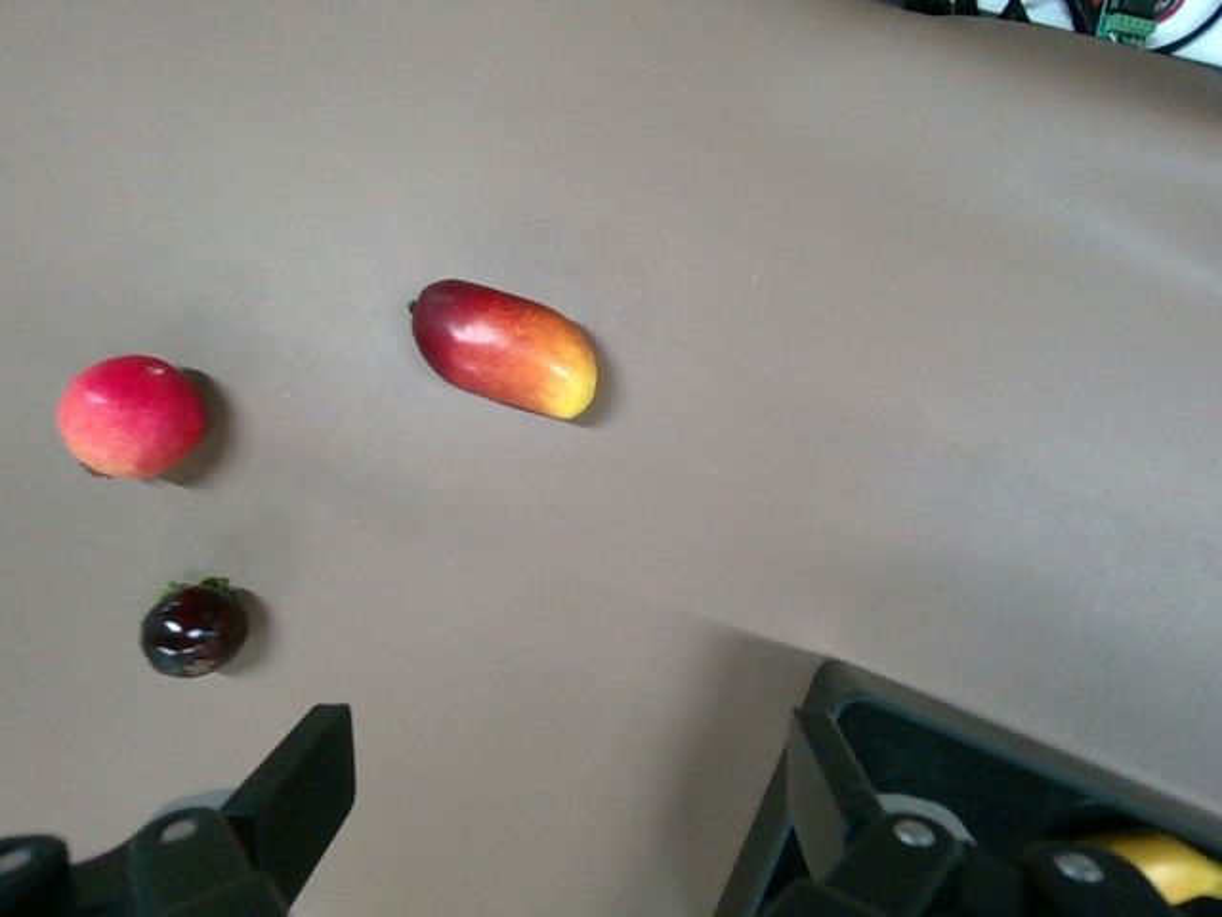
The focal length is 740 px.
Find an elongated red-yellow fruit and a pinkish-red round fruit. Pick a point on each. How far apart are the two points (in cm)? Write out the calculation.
Elongated red-yellow fruit: pixel (499, 344), depth ≈ 42.5 cm
Pinkish-red round fruit: pixel (128, 415), depth ≈ 44.8 cm
Offset across the image ≈ 23.3 cm
Depth offset = 44.8 - 42.5 = 2.3 cm
Straight-line distance = √(offset across the image² + depth offset²) = √(23.3² + 2.3²) = 23.4 cm
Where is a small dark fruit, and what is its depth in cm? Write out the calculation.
Pixel: (193, 631)
Edges: (187, 585), (201, 676)
Span in pixels = √((201 - 187)² + (676 - 585)²) = 92 px
Real span ≈ 5.9 cm
Depth = focal length · real span / span in pixels = 740 · 5.9 / 92 = 47.5 cm
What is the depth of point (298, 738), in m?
0.13
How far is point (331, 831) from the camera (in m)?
0.14
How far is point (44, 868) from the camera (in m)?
0.10
